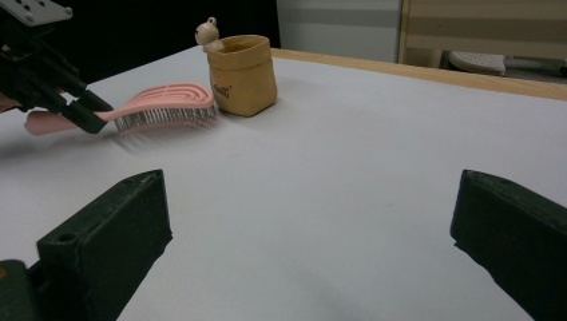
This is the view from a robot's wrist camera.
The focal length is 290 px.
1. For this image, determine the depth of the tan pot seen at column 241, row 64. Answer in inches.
12.2
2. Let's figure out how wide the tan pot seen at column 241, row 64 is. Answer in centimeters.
7.5
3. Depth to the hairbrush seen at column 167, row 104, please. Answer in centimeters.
31.6
